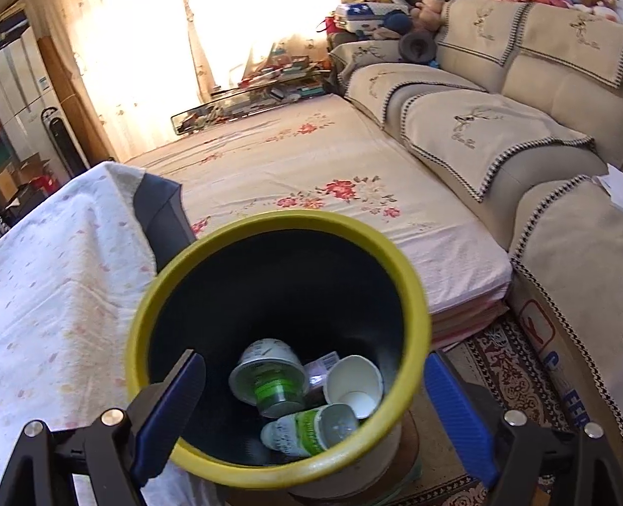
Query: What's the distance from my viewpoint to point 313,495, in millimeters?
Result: about 305 mm
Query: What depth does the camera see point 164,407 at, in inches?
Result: about 2.9 in
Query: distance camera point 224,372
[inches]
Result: about 12.7 in
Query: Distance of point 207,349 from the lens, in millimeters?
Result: about 298 mm
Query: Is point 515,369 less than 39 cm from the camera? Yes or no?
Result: no
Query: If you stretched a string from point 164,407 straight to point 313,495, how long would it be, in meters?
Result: about 0.353 m
